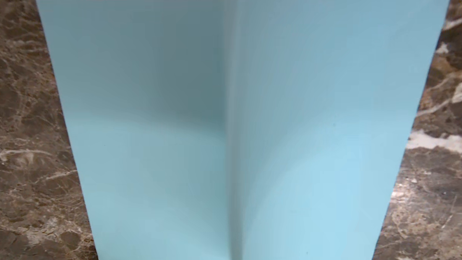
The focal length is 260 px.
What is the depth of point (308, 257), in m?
0.184
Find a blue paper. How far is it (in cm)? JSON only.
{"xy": [205, 130], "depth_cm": 15.9}
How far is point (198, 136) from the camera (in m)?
0.161
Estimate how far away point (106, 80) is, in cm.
15.5
